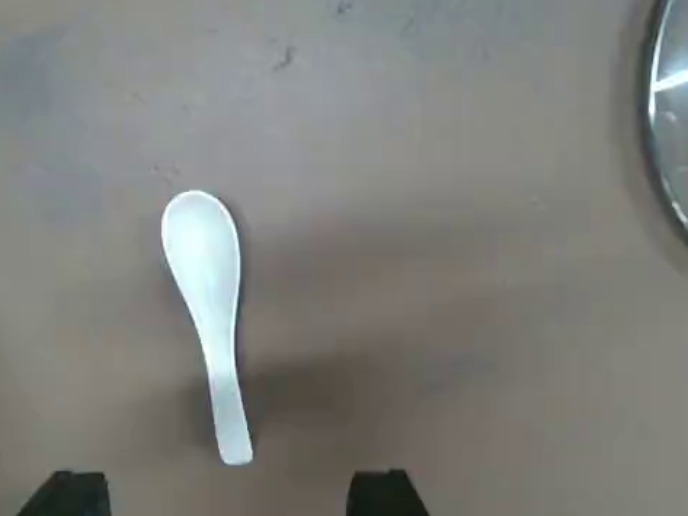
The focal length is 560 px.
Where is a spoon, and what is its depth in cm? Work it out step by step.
Pixel: (211, 317)
Edges: (188, 191), (252, 450)
Span in pixels = √((252 - 188)² + (450 - 191)²) = 267 px
Actual span ≈ 14.1 cm
Depth = focal length × actual span / span in pixels = 560 × 14.1 / 267 = 29.6 cm
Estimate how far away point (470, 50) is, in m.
0.26
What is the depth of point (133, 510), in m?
0.31
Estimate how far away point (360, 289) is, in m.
0.29
